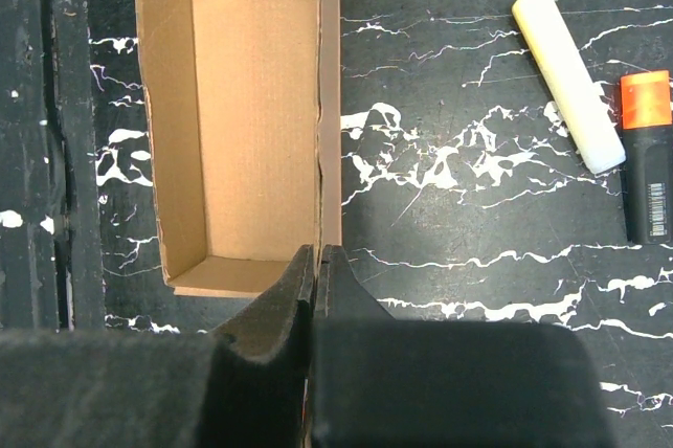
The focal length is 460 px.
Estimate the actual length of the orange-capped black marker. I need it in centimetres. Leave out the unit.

10.4

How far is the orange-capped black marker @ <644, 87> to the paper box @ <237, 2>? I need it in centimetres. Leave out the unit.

25.3

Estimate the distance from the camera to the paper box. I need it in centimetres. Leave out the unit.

28.0

